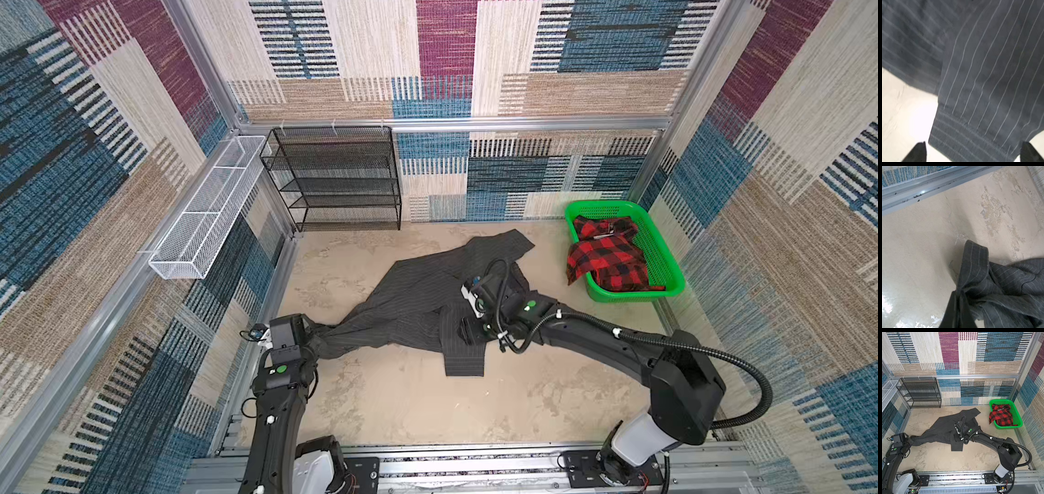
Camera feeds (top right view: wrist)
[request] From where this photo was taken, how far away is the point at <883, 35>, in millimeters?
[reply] 201 mm
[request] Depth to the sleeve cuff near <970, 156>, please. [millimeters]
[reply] 196 mm
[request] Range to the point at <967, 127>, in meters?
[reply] 0.190 m
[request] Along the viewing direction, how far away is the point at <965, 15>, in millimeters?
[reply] 172 mm
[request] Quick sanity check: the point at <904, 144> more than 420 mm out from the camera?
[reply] no
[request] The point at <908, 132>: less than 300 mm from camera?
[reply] yes
